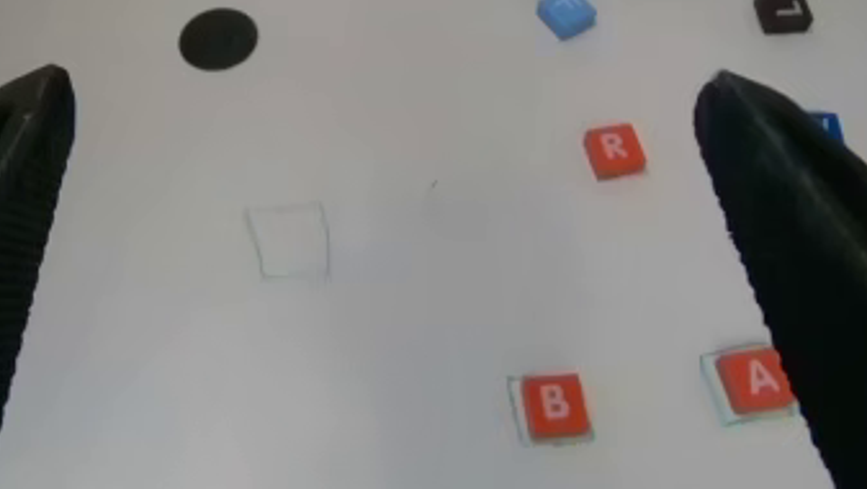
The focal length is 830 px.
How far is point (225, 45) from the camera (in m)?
0.607
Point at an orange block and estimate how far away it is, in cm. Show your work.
Location: (554, 402)
Endpoints: (522, 410), (584, 403)
Size in the image = √((584 − 522)² + (410 − 403)²) = 62 px
Physical size ≈ 3.3 cm
Depth = focal length × physical size ÷ size in the image = 830 × 3.3 ÷ 62 = 44.2 cm
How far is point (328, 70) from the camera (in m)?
0.591
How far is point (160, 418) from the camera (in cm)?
46.8
